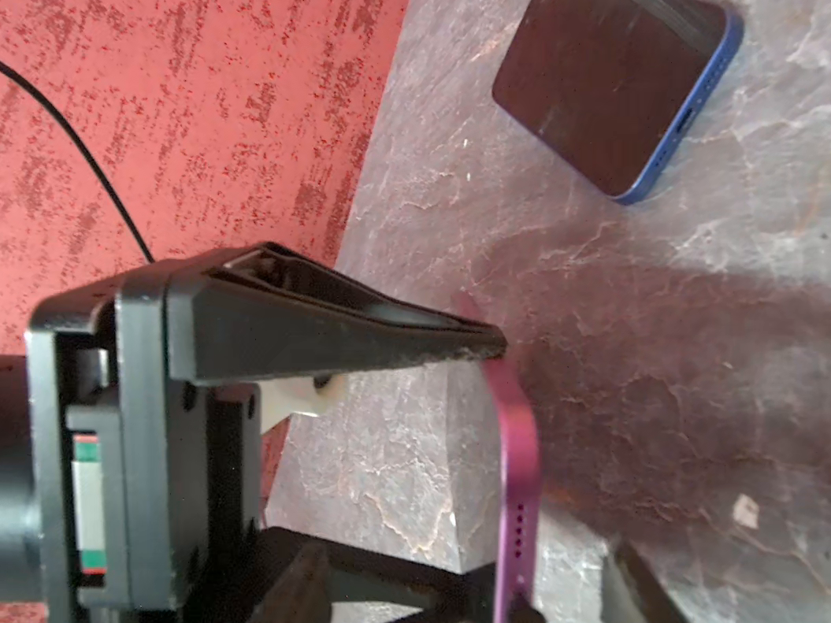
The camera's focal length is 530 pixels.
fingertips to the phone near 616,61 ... 19.2 centimetres.
